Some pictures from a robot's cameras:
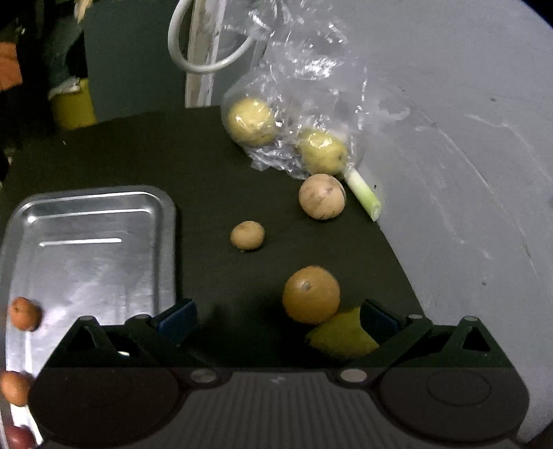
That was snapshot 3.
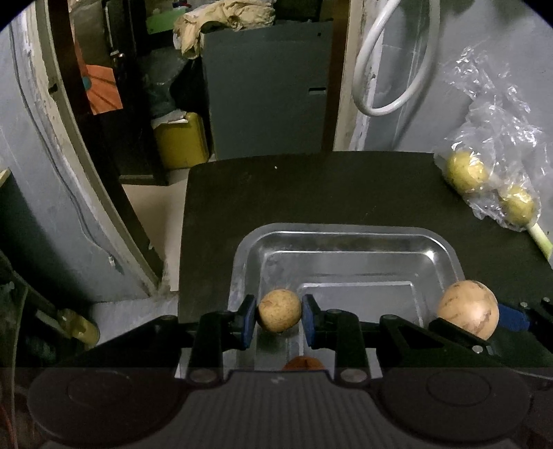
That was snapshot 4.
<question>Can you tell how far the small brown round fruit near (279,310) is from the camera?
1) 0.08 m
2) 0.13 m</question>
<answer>2</answer>
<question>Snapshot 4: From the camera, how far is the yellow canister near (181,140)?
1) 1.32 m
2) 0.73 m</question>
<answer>1</answer>
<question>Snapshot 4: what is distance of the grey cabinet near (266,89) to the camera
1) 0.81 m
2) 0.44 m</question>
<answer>1</answer>
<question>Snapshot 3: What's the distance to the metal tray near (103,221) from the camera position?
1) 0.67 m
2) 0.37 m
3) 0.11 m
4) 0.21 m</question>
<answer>4</answer>
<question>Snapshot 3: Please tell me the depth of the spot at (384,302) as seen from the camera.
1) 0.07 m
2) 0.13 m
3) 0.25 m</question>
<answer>3</answer>
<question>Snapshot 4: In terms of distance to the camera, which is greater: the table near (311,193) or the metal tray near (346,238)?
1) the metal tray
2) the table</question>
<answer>2</answer>
